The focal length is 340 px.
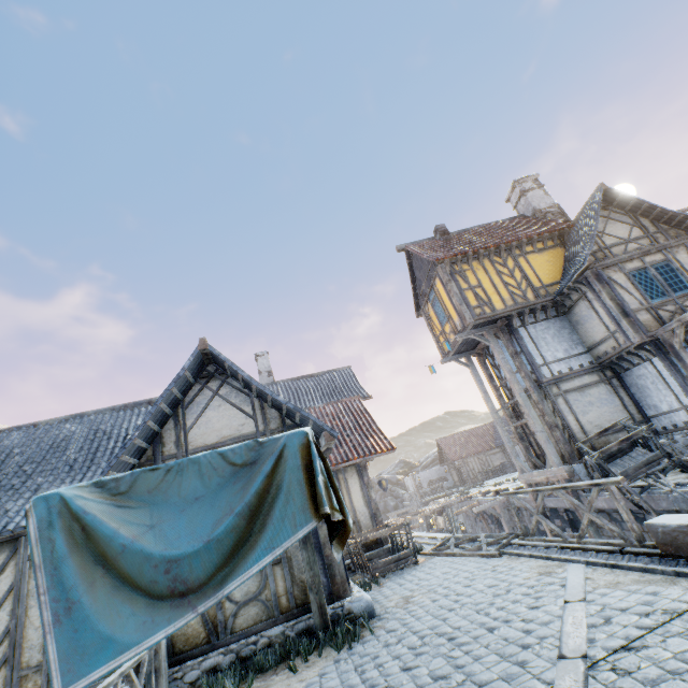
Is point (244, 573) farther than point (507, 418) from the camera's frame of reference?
No

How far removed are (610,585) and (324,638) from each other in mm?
4596

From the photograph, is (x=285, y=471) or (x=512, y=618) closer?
(x=285, y=471)

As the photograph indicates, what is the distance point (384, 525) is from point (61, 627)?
9.76 m

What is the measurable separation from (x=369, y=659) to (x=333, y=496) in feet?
8.96

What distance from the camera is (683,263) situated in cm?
1238

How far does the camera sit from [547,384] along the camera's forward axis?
519 inches

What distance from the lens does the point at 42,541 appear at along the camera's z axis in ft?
11.9

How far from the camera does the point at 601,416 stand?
12688 mm

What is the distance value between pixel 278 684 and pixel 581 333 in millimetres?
14779

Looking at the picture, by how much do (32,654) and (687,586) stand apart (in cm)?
1020

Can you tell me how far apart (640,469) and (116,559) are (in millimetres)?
11998

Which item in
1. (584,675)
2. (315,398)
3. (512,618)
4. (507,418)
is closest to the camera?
(584,675)

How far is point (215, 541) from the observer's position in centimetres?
379

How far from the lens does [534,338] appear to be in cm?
1406

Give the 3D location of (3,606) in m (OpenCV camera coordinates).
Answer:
(-6.27, 4.84, 6.34)

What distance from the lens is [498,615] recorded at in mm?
4980

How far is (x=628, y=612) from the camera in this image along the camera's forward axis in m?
4.00

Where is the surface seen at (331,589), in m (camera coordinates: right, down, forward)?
(-0.25, 4.88, 6.83)

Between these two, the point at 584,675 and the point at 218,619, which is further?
the point at 218,619

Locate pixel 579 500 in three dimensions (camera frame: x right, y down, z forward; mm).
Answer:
(8017, 5314, 11688)

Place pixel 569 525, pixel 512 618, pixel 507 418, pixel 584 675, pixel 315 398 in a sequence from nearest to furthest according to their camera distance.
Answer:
pixel 584 675
pixel 512 618
pixel 569 525
pixel 507 418
pixel 315 398

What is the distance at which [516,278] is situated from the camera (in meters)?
14.6
